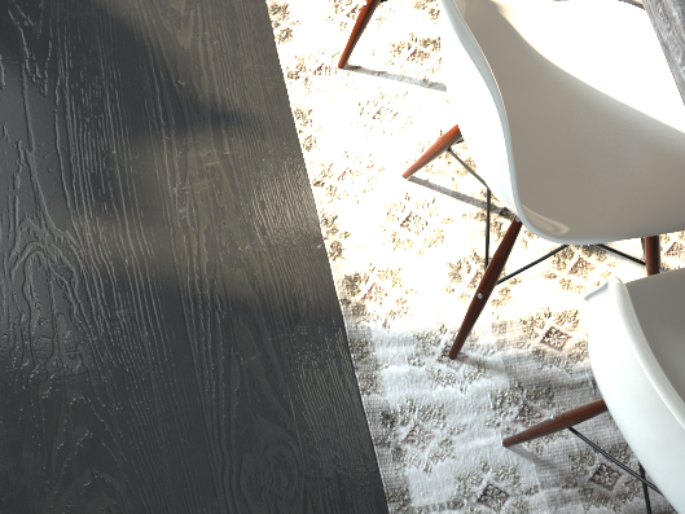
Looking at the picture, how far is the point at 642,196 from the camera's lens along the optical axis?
1738mm

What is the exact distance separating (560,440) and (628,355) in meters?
0.68

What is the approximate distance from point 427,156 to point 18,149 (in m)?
0.78

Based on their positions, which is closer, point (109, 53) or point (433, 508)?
point (433, 508)

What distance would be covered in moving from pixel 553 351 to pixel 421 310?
0.82 feet

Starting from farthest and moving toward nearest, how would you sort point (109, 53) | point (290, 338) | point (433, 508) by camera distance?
point (109, 53), point (290, 338), point (433, 508)

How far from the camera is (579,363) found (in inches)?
80.9

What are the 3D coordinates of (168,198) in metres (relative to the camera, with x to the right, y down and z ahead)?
(-0.33, -0.11, 2.18)

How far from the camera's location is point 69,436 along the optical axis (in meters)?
1.94

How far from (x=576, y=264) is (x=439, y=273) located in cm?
26

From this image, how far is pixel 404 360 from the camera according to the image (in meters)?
2.04

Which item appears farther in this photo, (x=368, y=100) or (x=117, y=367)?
(x=368, y=100)

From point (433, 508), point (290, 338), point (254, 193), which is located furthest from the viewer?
point (254, 193)

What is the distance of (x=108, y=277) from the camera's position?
6.86ft

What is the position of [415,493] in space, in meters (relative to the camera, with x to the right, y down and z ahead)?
(0.12, 0.40, 1.92)

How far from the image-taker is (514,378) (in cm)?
203

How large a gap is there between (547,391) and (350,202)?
519mm

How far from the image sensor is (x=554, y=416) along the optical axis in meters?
1.82

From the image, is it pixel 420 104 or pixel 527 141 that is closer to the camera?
pixel 527 141

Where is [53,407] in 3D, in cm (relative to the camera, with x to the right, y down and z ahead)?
(-49, 26, 196)

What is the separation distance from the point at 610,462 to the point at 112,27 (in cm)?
130

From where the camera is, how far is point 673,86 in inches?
73.0

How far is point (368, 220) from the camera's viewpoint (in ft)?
7.15
